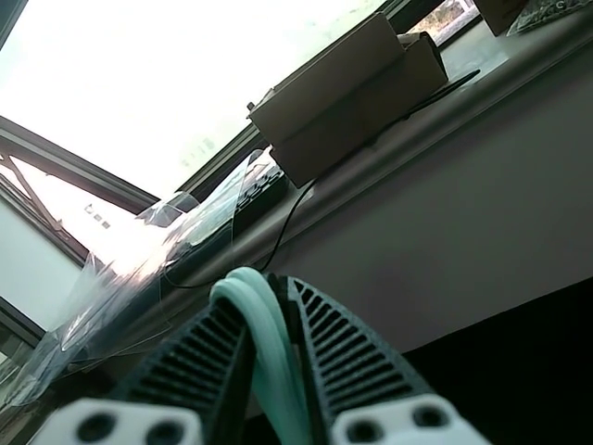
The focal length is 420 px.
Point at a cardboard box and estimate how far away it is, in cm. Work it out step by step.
Location: (363, 83)
Edges: (270, 151), (428, 35)
Size in pixels = √((428 − 270)² + (151 − 35)²) = 196 px
Physical size ≈ 17.2 cm
Depth = focal length × physical size ÷ size in pixels = 420 × 17.2 ÷ 196 = 36.9 cm
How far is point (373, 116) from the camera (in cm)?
39.2
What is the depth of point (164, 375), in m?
0.091
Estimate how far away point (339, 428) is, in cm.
7.5
